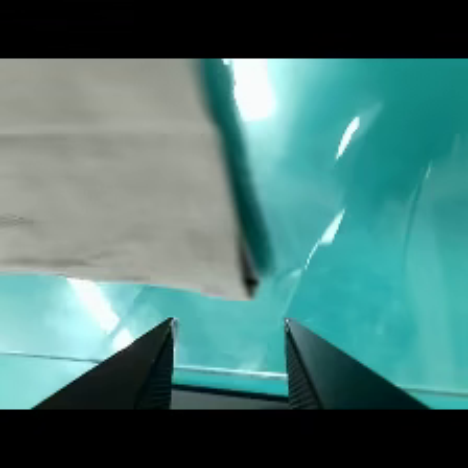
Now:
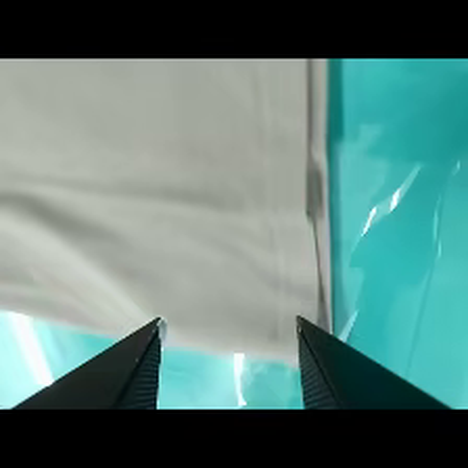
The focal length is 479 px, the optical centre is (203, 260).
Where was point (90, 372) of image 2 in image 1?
on the gripper
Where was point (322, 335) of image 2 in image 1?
on the gripper
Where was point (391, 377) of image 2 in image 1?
on the gripper
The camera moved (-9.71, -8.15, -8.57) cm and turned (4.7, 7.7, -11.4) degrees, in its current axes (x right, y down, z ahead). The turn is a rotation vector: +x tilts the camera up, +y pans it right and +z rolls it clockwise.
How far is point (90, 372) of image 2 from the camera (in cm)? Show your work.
In image 1: it moves with the camera, so can't triangulate
Depth by eye ≈ 12.0 cm
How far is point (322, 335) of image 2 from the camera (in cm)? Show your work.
In image 1: it moves with the camera, so can't triangulate
Depth by eye ≈ 15.4 cm
